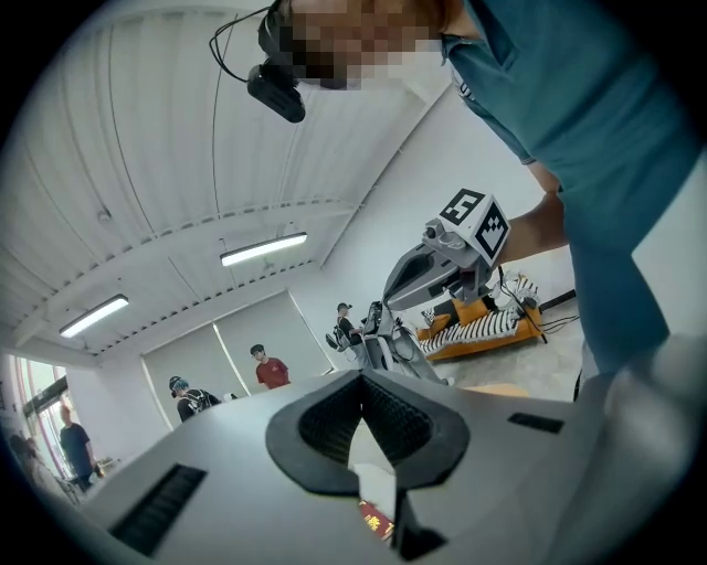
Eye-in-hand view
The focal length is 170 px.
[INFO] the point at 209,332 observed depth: 261.6 cm
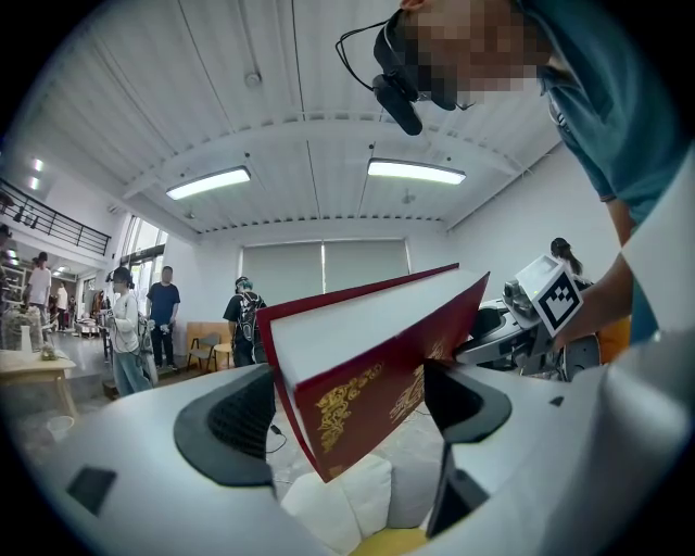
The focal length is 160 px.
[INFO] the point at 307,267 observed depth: 317.8 cm
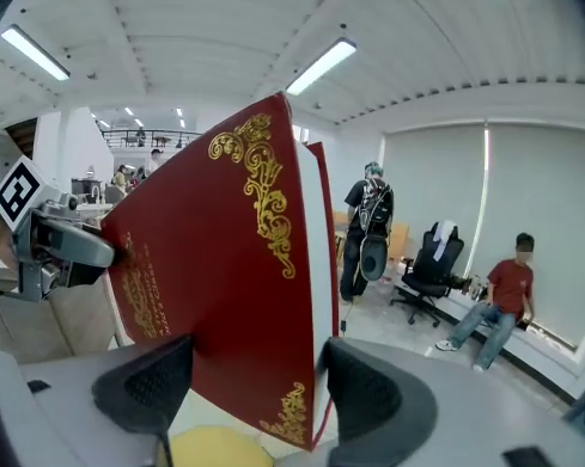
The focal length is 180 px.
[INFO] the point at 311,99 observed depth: 285.8 cm
